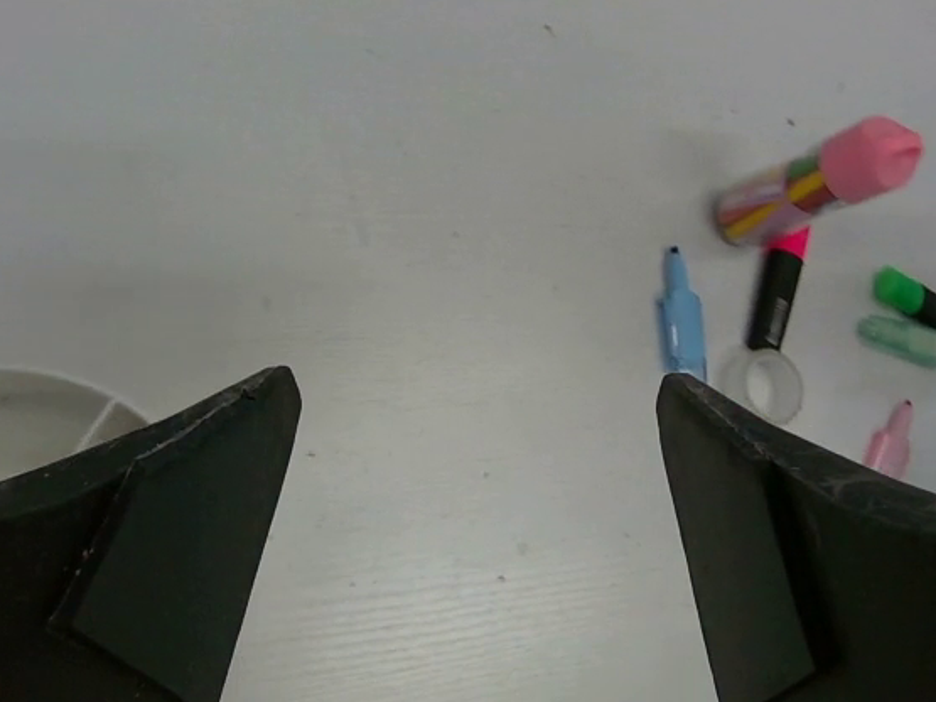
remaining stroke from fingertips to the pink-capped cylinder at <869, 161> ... 20.2cm.
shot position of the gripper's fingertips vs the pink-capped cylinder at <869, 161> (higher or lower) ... Lower.
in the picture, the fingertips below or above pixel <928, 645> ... Above.
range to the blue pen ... 42.0cm.
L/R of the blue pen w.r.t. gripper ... Right.
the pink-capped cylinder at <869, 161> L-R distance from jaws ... 20.0cm right.
